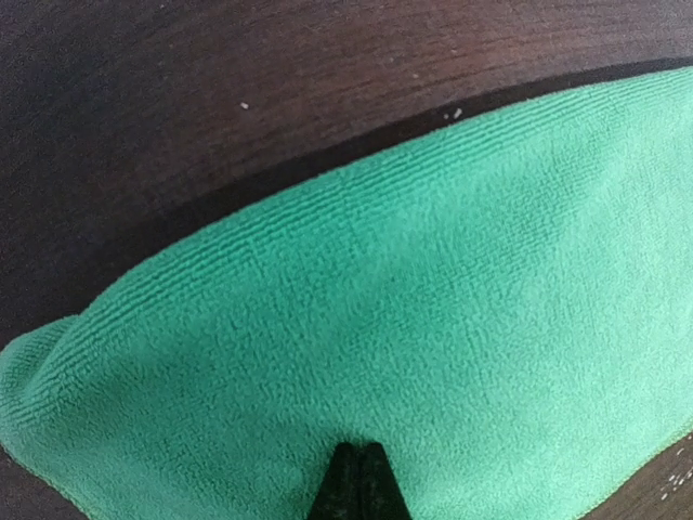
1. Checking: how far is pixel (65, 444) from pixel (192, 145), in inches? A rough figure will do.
4 inches
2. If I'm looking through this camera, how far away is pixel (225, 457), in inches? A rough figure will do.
3 inches
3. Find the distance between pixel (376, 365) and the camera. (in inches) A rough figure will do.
3 inches
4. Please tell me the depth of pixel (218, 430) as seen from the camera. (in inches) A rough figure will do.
3 inches
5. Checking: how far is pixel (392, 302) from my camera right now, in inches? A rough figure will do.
3 inches
